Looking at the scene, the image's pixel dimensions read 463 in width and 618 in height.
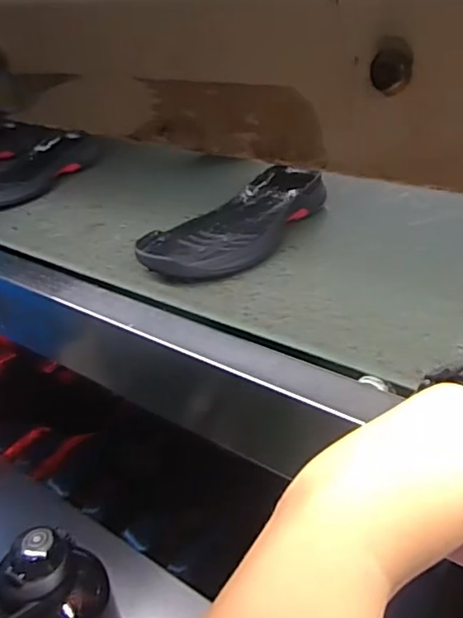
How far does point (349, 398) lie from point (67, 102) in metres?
0.281

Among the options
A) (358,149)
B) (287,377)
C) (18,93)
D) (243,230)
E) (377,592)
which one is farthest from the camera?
(243,230)

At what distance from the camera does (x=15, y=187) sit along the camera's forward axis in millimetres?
892

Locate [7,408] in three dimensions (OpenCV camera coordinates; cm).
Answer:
(-48.3, 21.4, 127.0)

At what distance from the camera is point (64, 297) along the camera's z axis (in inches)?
23.60

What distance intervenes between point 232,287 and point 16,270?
0.255 metres

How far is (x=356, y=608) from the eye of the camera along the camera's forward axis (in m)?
0.215

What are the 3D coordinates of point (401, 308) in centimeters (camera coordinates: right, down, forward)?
(16.4, -0.1, 55.0)

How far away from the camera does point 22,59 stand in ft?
0.921

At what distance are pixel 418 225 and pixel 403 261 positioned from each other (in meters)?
0.088

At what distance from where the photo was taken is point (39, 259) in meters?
0.698

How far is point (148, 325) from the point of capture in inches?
21.38

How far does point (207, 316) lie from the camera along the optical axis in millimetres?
554

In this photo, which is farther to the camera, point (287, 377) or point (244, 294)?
point (244, 294)

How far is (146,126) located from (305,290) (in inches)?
14.66

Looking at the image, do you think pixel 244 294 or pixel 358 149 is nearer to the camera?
pixel 358 149

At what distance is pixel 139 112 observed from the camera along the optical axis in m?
0.246

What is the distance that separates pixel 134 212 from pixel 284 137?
0.644 m

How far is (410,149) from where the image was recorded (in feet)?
0.587

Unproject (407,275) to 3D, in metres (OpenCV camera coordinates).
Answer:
(0.187, -0.036, 0.605)

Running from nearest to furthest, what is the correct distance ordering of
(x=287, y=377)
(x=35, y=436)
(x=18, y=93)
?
(x=18, y=93), (x=287, y=377), (x=35, y=436)

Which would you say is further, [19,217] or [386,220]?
[19,217]

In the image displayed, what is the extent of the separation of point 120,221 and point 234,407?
0.297 m
